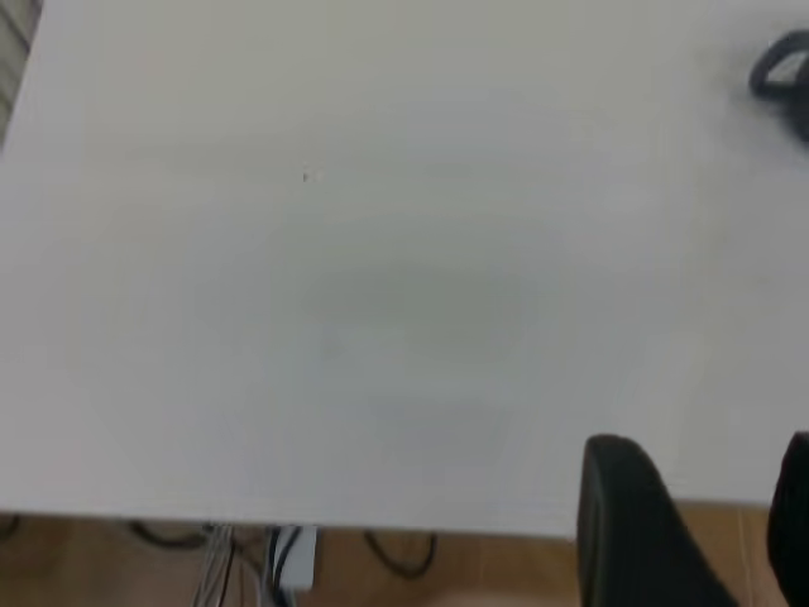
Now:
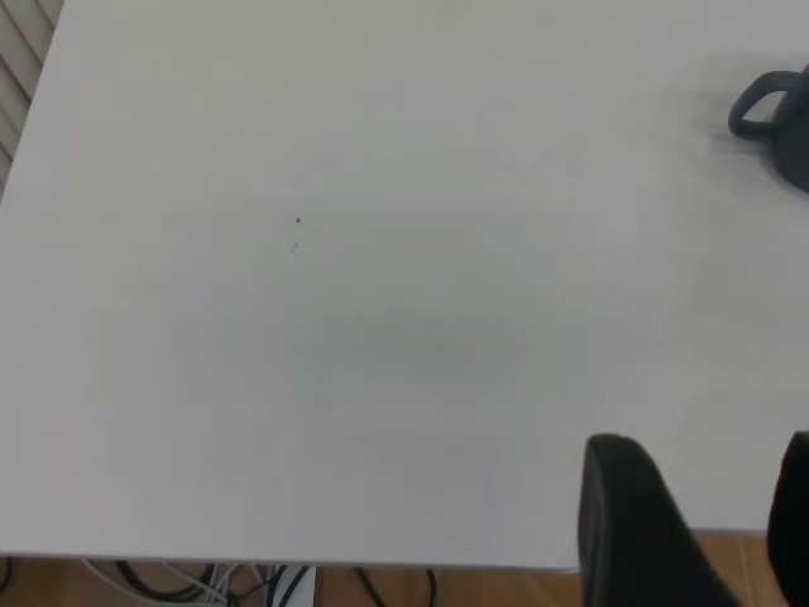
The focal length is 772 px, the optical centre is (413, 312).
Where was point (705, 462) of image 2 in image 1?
[711, 431]
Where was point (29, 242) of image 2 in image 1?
[28, 196]
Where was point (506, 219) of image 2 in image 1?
[515, 180]
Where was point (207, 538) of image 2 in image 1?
[210, 498]
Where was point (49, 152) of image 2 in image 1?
[48, 103]
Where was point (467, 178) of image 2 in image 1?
[476, 137]
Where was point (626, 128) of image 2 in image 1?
[642, 86]
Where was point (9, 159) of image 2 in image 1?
[7, 110]
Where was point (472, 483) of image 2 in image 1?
[475, 449]
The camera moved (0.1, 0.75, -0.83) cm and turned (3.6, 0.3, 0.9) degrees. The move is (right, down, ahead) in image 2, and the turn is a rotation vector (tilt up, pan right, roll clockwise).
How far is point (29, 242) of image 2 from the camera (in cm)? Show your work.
Match in image 1: (28, 196)
Lens distortion: small
Without the rotation = (28, 196) rotated by (-3.6, -0.3, -0.9) degrees = (24, 251)
Disparity in y = 251 − 242 = 9 px, too small to triangulate
Depth ≈ 55.8 cm
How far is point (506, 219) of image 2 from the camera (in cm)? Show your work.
Match in image 1: (515, 180)
Lens distortion: small
Without the rotation = (515, 180) rotated by (-3.6, -0.3, -0.9) degrees = (508, 228)
Disparity in y = 228 − 219 = 9 px, too small to triangulate
Depth ≈ 55.9 cm
